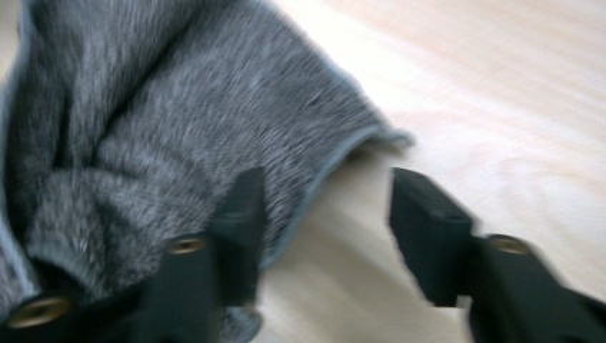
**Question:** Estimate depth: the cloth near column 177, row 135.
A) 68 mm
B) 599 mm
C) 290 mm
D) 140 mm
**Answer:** D

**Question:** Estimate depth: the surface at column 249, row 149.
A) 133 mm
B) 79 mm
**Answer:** A

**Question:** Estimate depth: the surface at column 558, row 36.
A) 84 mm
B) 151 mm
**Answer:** B

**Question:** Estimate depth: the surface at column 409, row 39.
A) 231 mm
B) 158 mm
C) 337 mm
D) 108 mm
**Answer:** B

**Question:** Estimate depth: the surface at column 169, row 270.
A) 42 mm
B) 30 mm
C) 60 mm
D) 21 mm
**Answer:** C

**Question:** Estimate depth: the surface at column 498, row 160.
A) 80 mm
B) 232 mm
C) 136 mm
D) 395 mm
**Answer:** C

